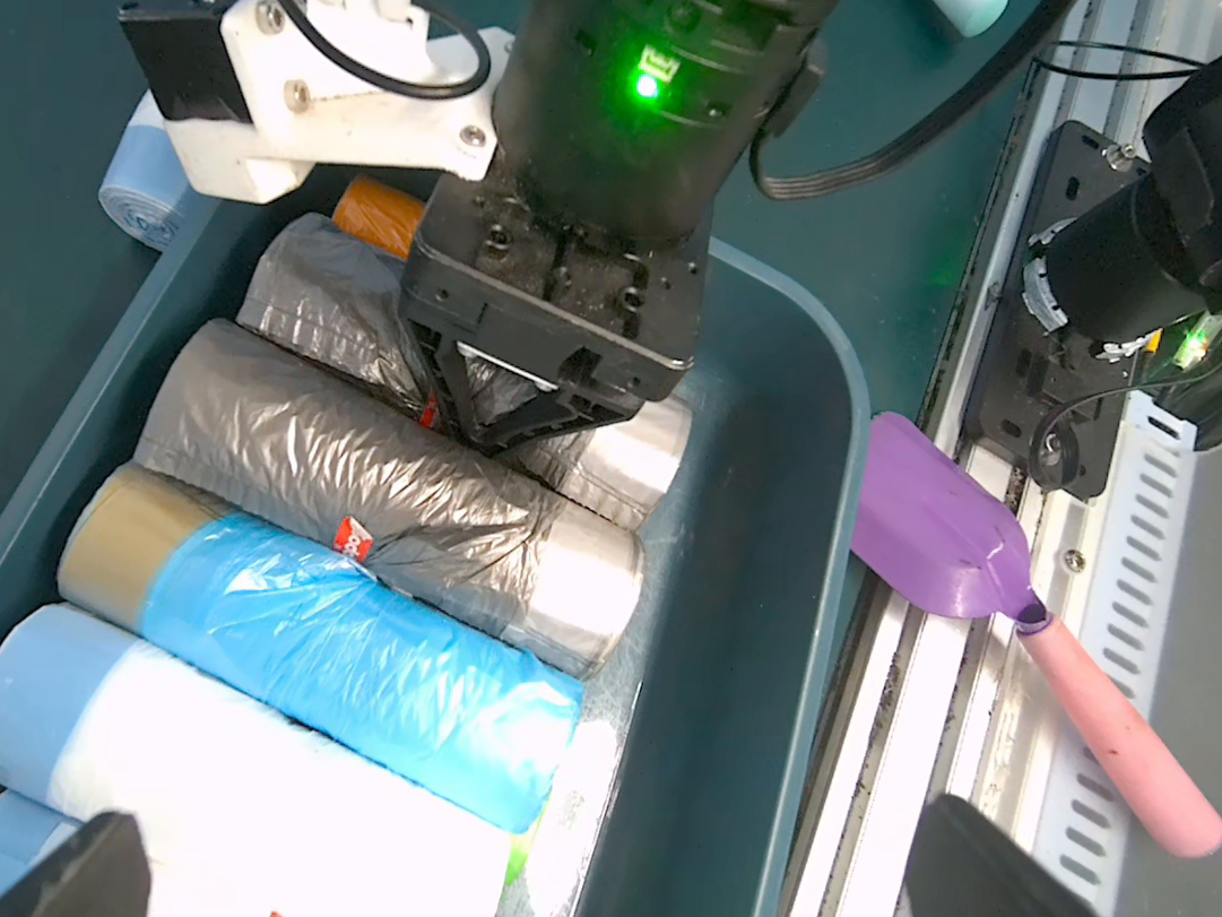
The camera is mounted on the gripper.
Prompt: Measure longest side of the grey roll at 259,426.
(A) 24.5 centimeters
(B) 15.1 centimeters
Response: B

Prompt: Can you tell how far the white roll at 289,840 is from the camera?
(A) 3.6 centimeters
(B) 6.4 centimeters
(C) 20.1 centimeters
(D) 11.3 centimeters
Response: C

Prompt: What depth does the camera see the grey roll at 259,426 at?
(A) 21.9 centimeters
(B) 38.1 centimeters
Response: A

